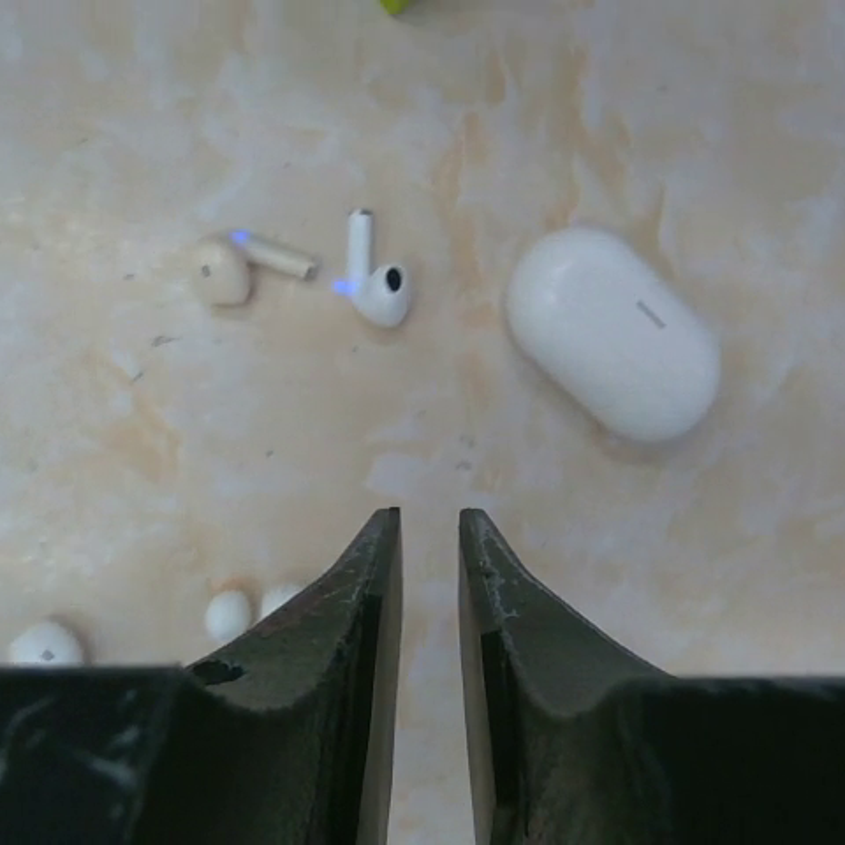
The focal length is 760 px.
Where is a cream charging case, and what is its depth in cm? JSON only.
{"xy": [602, 326], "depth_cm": 19.8}
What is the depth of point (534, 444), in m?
0.22
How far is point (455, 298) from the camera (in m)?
0.21
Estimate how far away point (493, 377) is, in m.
0.22
